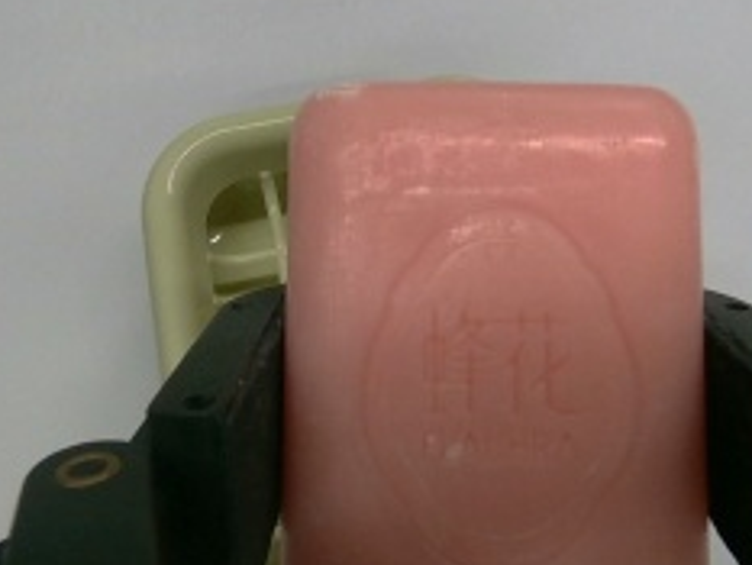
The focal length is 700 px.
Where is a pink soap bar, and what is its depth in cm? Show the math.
Position in the image: (495, 450)
Endpoints: (288, 384), (701, 384)
Span in pixels = 701 - 288 = 413 px
Actual span ≈ 4.9 cm
Depth = focal length * actual span / span in pixels = 700 * 4.9 / 413 = 8.3 cm
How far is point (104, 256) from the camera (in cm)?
16.8
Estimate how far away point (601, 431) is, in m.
0.080
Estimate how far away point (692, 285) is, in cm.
8.3
